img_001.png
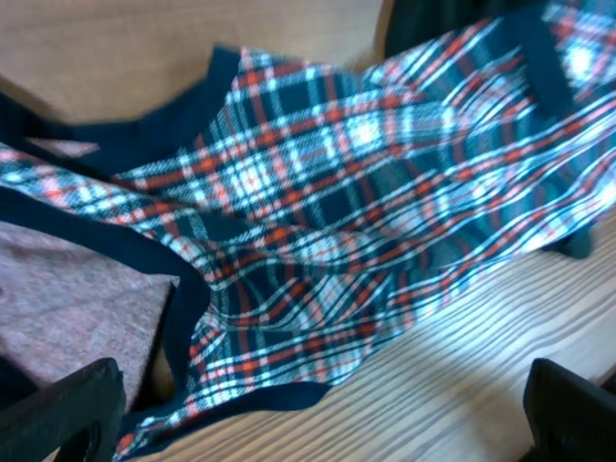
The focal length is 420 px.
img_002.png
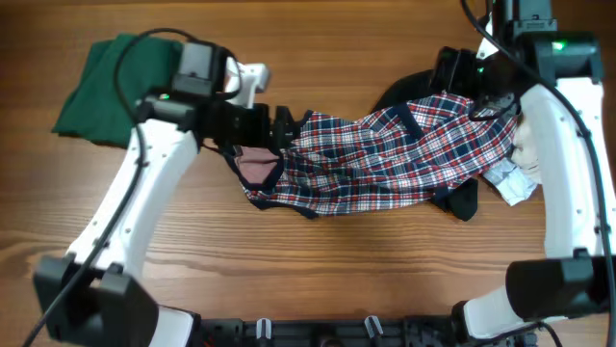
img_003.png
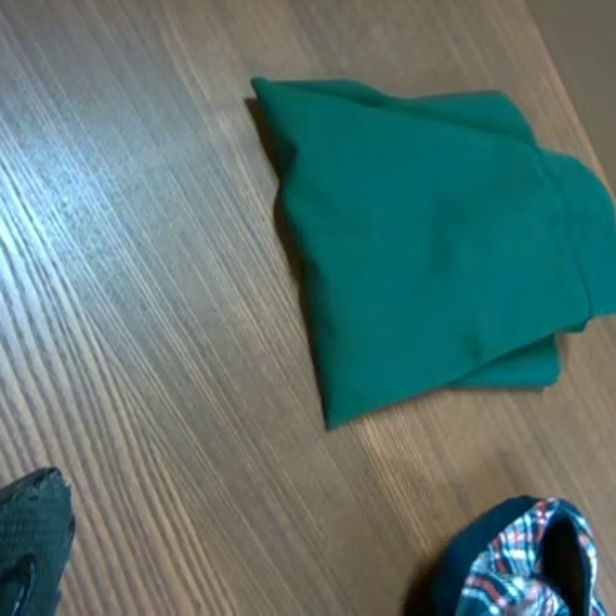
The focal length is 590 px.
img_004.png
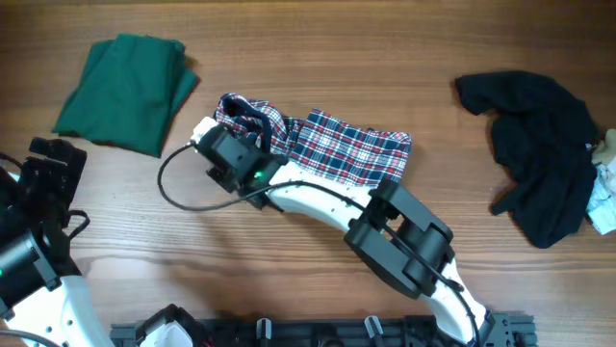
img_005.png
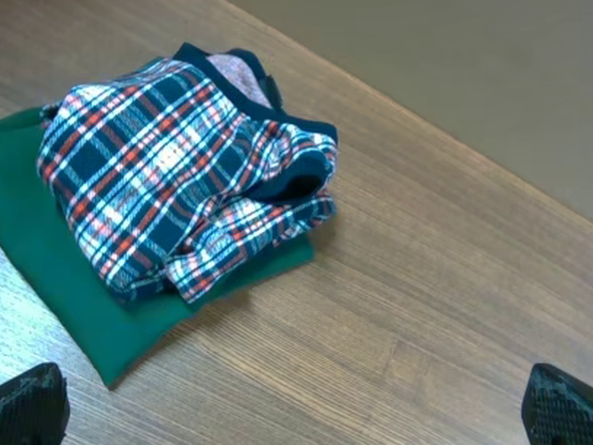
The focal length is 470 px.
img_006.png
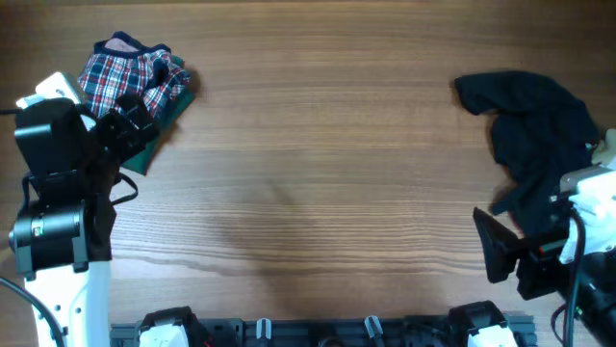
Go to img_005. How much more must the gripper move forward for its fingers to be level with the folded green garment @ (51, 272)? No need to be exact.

9 inches

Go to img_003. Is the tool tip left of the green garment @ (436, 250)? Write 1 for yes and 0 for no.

1

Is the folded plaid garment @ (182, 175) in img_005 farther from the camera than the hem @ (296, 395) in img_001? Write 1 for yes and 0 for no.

1

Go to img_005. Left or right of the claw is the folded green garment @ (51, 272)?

Left

